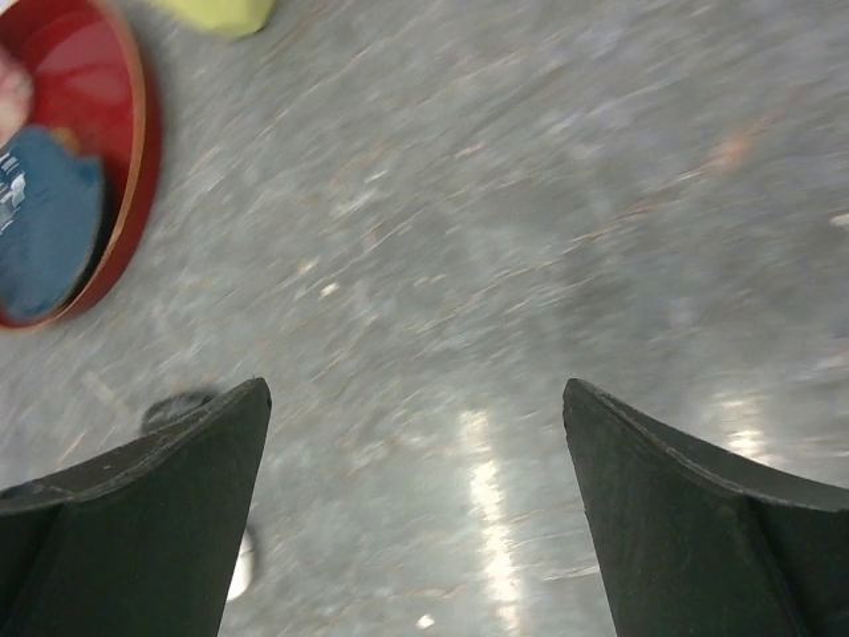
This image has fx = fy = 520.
What is the distance that the fingertips are from the dark blue leaf-shaped dish located at 51,189? Answer: 16.9 inches
